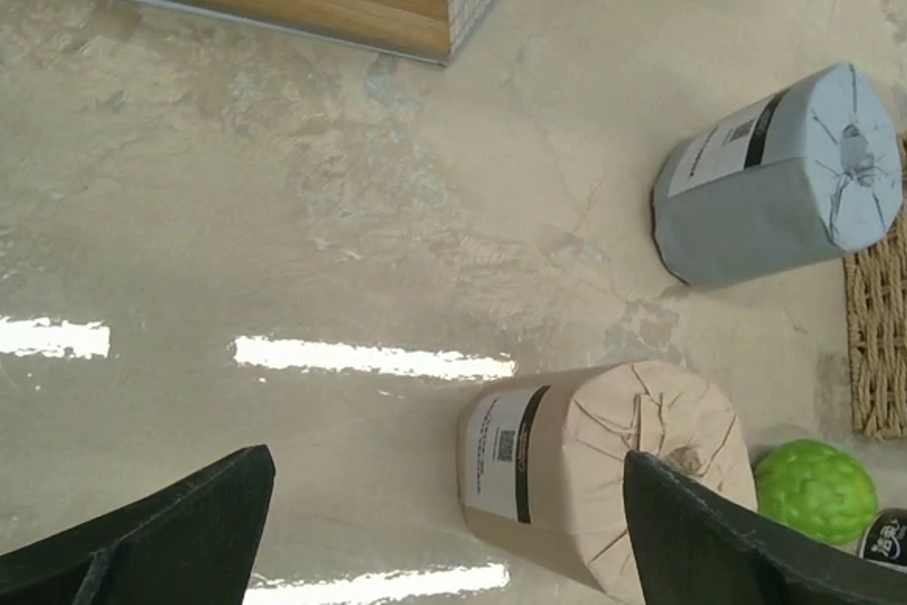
How far to the left or right of where the gripper is pointing is the tan paper-wrapped roll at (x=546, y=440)?
Answer:
right 1.4 inches
Along the line the hand is pointing, how far ahead of the fingertips does the green fruit lie?
Answer:
4.6 inches
how far forward along the gripper's pointing direction is the tan paper-wrapped roll relative to the finger tips
Answer:
2.4 inches
